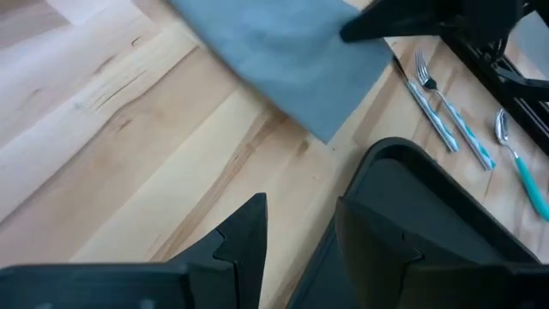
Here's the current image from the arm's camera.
How far is the spot at (382, 152) from where the picture was taken? Answer in cm.

32.0 cm

Taking depth into account, what's the distance between the spot at (85, 259) and the spot at (280, 158)? Answer in cm.

18.2 cm

Of the spot at (326, 275) and the spot at (353, 249), which sits deeper in the scene?

The spot at (326, 275)

